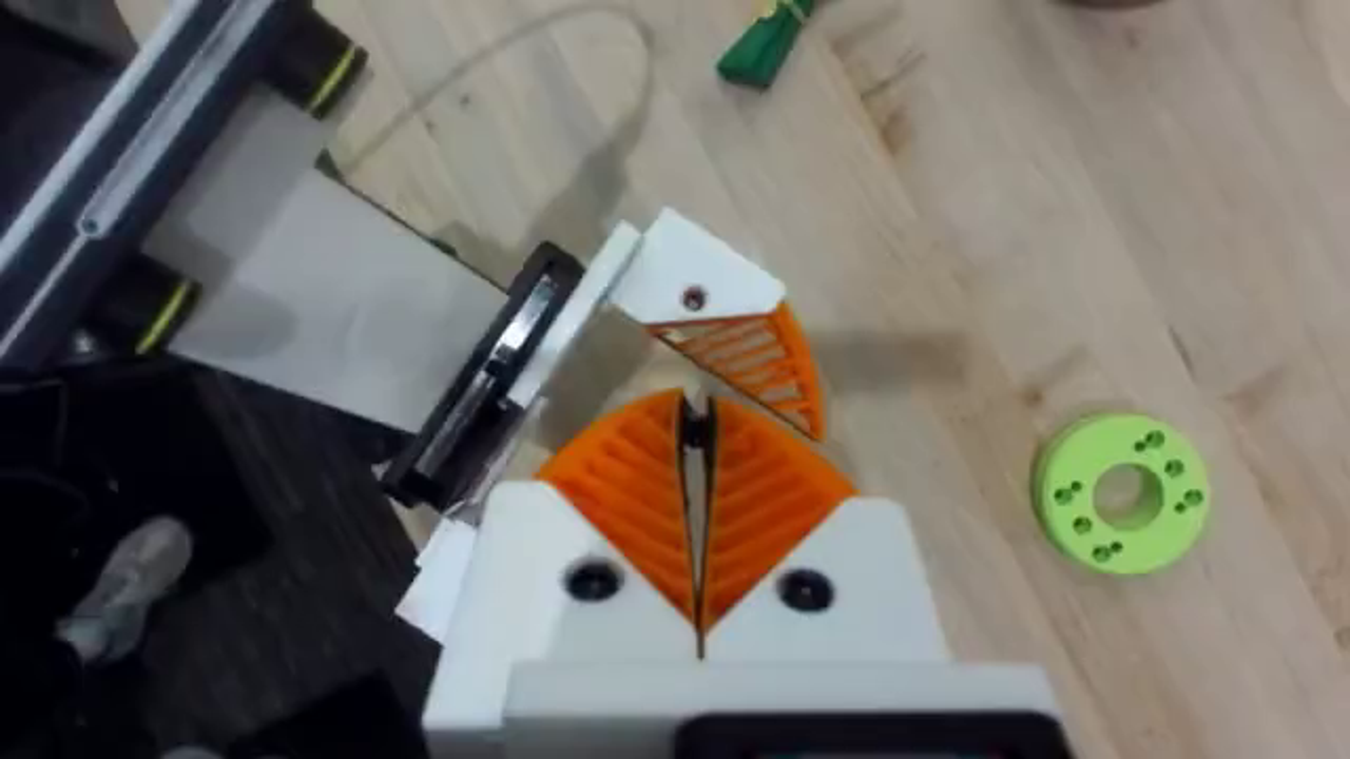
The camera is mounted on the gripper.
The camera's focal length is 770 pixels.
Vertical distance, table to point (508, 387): 20 cm
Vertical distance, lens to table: 45 cm
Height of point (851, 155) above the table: 0 cm
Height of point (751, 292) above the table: 18 cm
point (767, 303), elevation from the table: 18 cm
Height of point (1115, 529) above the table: 2 cm
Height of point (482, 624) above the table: 35 cm
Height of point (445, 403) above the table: 19 cm
